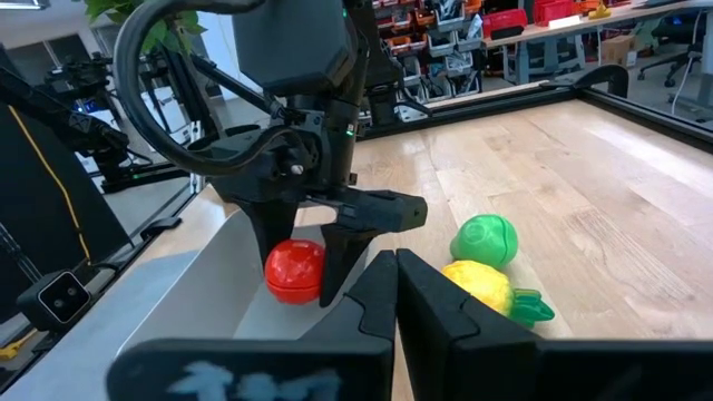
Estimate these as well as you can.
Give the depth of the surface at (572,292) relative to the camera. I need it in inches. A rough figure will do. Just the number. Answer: 11
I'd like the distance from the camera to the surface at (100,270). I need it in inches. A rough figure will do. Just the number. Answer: 18
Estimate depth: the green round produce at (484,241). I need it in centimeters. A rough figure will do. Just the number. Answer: 31
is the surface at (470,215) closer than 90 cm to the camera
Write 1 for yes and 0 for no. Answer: 1
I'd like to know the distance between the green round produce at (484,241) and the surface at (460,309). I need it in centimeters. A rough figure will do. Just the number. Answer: 26
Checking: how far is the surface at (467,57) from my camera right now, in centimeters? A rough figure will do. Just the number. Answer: 223
